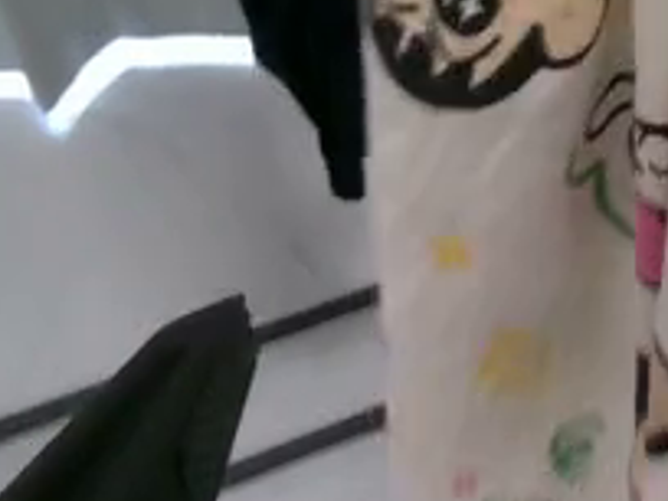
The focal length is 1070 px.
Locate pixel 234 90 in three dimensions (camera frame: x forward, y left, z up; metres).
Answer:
(1.361, 0.110, 0.190)

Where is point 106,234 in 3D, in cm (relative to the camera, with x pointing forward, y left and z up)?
(121.4, 23.1, 1.4)

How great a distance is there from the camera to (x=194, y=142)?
1.302m

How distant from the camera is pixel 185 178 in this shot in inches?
49.69

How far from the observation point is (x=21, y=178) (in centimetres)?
127.6

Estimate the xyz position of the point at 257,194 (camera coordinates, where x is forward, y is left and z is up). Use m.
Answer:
(1.237, 0.078, 0.059)

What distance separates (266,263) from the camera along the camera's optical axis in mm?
1167

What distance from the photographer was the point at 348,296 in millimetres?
1120

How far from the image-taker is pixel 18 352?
110.9cm

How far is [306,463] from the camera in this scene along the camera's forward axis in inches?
38.82

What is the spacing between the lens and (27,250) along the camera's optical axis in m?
1.202

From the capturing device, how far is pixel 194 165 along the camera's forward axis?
1.277m
